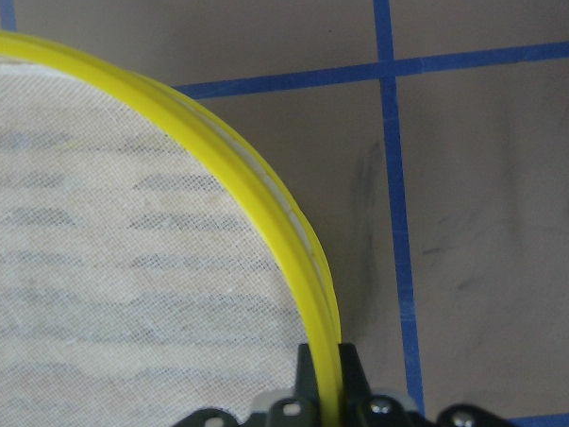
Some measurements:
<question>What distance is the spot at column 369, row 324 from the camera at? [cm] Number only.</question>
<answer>28.3</answer>
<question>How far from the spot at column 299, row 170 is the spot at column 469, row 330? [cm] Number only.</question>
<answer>15.0</answer>
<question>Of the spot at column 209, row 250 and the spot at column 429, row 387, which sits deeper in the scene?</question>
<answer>spot at column 429, row 387</answer>
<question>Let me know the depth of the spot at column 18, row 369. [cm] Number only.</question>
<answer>17.8</answer>
